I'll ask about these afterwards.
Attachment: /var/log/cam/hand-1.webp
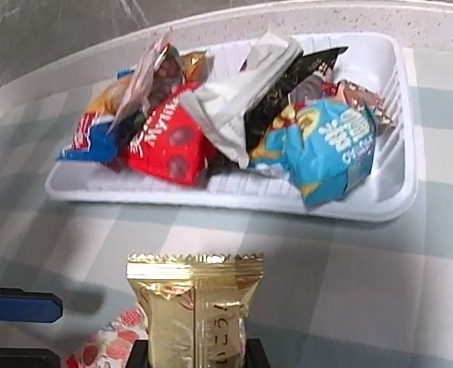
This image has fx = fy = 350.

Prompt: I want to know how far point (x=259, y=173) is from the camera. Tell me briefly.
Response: 9.2 inches.

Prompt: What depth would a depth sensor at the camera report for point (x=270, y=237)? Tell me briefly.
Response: 7.9 inches or so.

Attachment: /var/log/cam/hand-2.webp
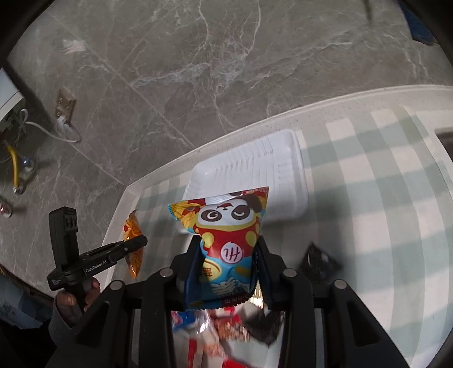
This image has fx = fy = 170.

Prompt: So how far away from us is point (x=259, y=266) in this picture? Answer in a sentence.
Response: Point (x=259, y=266) sits about 3.6 inches away.

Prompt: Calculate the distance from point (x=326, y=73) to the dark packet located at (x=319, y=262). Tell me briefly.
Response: 11.9 inches or so.

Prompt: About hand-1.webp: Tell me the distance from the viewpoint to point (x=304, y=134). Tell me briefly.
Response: Approximately 6.5 inches.

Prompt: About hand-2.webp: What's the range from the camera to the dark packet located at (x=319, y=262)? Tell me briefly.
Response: 6.8 inches or so.

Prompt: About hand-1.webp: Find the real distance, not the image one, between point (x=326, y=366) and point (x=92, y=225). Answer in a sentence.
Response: The distance is about 7.9 inches.

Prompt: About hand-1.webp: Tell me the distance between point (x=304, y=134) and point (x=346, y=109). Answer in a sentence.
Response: The distance is about 1.0 inches.

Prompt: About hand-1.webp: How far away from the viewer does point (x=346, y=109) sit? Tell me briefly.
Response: 6.5 inches, roughly.

